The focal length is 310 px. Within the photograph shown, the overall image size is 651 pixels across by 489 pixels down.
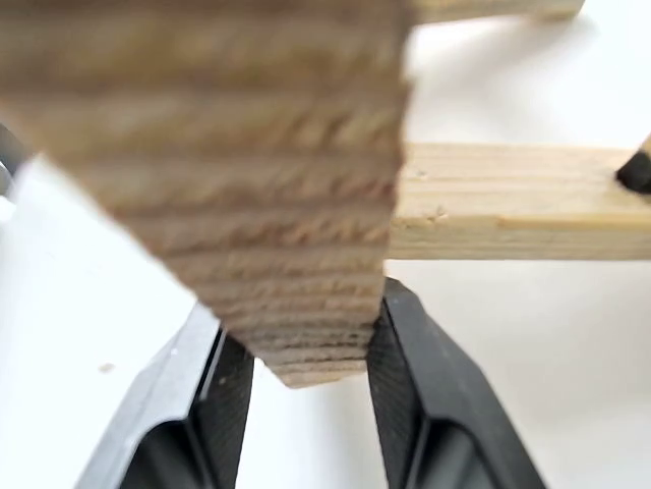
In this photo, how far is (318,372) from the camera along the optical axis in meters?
0.094

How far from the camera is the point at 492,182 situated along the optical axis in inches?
3.34

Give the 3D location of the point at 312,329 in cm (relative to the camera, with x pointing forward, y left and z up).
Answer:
(7.0, 0.1, -1.5)

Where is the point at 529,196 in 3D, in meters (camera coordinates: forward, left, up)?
(0.083, -0.057, 0.018)

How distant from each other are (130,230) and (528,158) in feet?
0.342

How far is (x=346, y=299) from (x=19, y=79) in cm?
5.7

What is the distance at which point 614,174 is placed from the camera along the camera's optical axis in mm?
88

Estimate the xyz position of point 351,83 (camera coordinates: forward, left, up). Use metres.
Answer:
(0.039, -0.004, 0.022)

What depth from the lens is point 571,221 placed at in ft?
0.262

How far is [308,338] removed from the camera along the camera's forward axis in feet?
0.239

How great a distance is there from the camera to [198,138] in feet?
0.133

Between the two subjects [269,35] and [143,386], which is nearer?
[269,35]

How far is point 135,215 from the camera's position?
4.7 cm

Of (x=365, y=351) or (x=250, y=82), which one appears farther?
(x=365, y=351)

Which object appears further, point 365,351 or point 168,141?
point 365,351

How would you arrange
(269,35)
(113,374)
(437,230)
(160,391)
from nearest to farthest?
(269,35)
(160,391)
(437,230)
(113,374)

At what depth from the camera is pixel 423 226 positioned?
0.254 ft

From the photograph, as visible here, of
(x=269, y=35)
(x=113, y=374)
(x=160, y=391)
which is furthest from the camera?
(x=113, y=374)

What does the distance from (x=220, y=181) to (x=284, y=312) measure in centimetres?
3.0

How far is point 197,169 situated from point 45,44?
20mm

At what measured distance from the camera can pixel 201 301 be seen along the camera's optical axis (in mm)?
60

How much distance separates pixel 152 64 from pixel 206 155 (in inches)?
0.44
